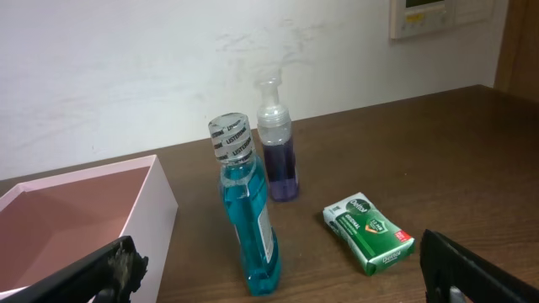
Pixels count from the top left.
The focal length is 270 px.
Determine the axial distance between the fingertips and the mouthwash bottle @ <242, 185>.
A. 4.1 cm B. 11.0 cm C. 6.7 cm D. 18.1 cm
B.
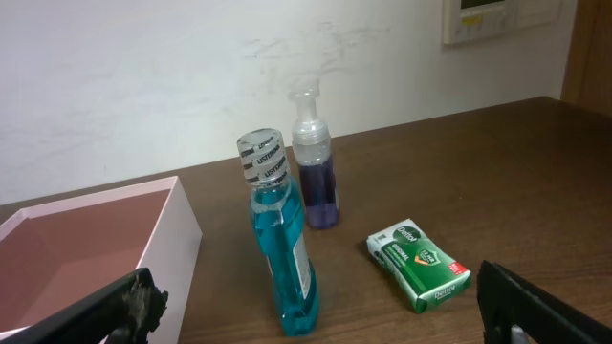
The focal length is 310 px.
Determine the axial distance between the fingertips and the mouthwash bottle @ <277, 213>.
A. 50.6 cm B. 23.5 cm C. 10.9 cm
C.
